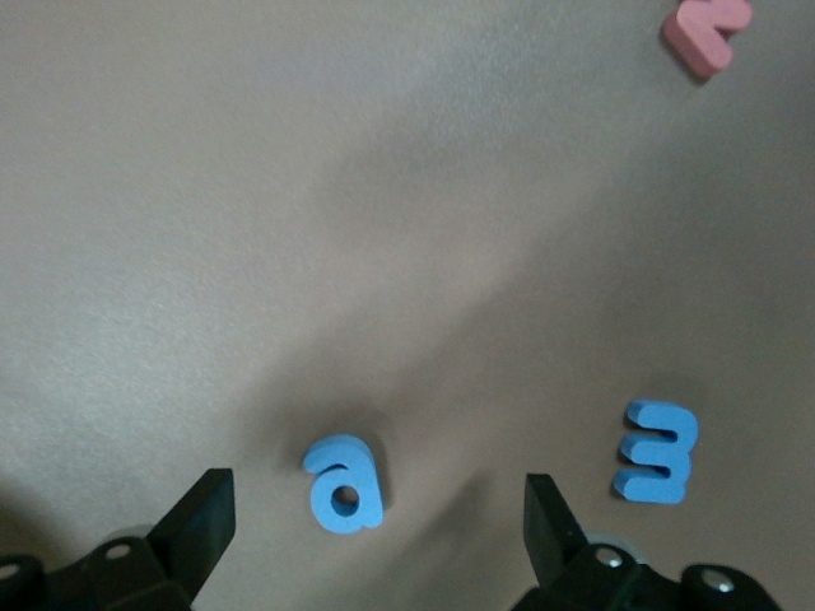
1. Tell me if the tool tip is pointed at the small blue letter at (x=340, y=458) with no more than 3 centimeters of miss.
Yes.
